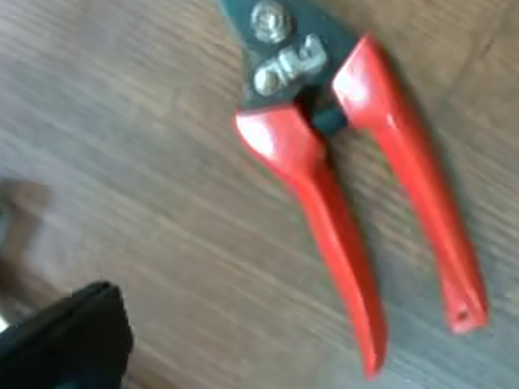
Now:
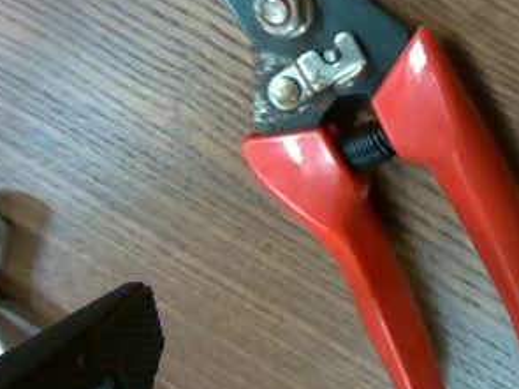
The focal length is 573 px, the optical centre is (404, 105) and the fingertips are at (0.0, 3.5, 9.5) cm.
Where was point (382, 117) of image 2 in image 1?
[339, 95]
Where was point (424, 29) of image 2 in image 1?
[368, 35]
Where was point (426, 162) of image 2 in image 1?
[370, 128]
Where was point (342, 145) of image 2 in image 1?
[309, 117]
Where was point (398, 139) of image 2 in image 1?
[351, 110]
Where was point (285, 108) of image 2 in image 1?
[266, 94]
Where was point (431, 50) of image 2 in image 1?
[373, 48]
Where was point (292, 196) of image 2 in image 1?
[271, 154]
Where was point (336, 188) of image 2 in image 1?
[305, 146]
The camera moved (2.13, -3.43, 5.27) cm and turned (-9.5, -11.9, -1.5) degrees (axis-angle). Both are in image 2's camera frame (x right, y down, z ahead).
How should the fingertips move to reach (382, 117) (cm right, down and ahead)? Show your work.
In image 1: (339, 95)
Lens distortion: small
With the camera's turn undone = (339, 95) rotated by (9.5, 11.9, 1.5) degrees = (460, -2)
Parallax in y = -2 - 117 = -119 px
Pixels from centre = -2 - 105 = -107 px
Depth = (focal length * move down - pixels from centre * move ahead) / parallax = (573 * (-3.43) - (-107) * 5.27) / (-119) = (-1965.39 - (-563.89)) / (-119) = -1401.5 / (-119) = 11.8 cm
Right of the camera = (x - centre x) * depth / focal length = (382 - 404) * 11.8 / 573 = -0.5 cm
Down from the camera = (y - centre y) * depth / focal length = (117 - 105) * 11.8 / 573 = 0.2 cm
Offset = (right, down, depth) - fingertips = (-0.5, 0.2, 11.8) - (0.0, 3.5, 9.5) = (-0.5, -3.3, 2.3) cm
Between the fingers? no
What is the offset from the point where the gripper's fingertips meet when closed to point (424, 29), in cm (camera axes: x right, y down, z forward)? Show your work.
In image 1: (368, 35)
Lens distortion: small
With the camera's turn undone = (368, 35) rotated by (9.5, 11.9, 1.5) degrees = (492, -65)
Parallax in y = -65 - 29 = -94 px
Pixels from centre = -65 - 105 = -170 px
Depth = (focal length * move down - pixels from centre * move ahead) / parallax = (573 * (-3.43) - (-170) * 5.27) / (-94) = (-1965.39 - (-895.9)) / (-94) = -1069.49 / (-94) = 11.4 cm
Right of the camera = (x - centre x) * depth / focal length = (424 - 404) * 11.4 / 573 = 0.4 cm
Down from the camera = (y - centre y) * depth / focal length = (29 - 105) * 11.4 / 573 = -1.5 cm
Offset = (right, down, depth) - fingertips = (0.4, -1.5, 11.4) - (0.0, 3.5, 9.5) = (0.4, -5.0, 1.9) cm
Between the fingers? no
